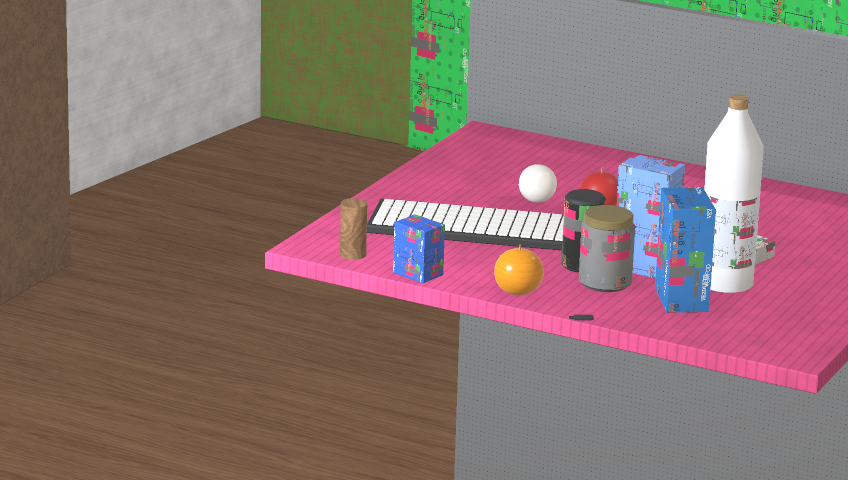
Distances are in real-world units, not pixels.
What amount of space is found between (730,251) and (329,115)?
335.3cm

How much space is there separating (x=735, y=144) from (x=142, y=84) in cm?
320.9

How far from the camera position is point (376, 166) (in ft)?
24.802

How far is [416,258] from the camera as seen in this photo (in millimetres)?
4559

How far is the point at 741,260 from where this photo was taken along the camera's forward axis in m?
4.548

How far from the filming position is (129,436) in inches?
236.80

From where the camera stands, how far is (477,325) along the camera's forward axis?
5.432 metres

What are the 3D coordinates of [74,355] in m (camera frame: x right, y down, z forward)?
(-0.774, 0.256, 6.389)

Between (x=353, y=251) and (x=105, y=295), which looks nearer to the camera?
(x=353, y=251)

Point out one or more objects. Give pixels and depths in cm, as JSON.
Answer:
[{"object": "bottle", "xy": [734, 196], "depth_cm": 450.4}, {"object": "jar", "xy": [607, 248], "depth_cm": 451.8}]

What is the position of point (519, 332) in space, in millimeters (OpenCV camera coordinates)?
(179, 173, 5394)

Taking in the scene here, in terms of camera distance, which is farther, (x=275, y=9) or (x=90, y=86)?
(x=275, y=9)

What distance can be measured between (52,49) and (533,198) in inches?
80.83

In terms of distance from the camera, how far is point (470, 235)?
186.13 inches

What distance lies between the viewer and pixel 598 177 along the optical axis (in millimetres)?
4855

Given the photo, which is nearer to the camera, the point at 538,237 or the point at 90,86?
the point at 538,237

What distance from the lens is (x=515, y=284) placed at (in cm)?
449.5

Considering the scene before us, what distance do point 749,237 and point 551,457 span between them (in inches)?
40.80
